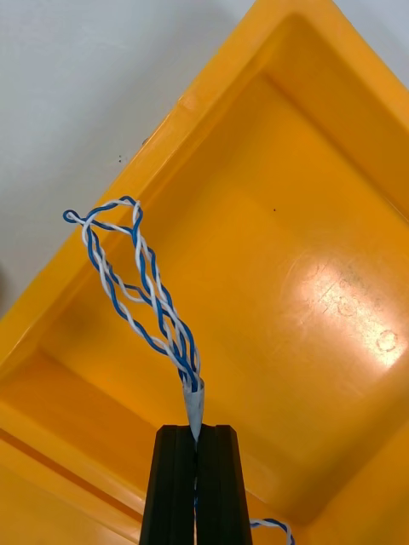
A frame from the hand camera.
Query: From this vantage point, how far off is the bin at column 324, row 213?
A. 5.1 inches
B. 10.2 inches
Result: B
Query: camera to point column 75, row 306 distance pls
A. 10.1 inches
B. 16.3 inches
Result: A
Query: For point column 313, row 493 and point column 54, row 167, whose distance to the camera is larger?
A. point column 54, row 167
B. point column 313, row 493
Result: B
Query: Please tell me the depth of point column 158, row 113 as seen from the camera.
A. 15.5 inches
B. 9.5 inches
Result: B
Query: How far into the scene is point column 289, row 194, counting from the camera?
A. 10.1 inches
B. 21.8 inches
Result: A
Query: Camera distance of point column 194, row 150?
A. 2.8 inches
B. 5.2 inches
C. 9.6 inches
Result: C
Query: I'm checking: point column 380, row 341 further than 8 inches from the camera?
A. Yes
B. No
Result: A
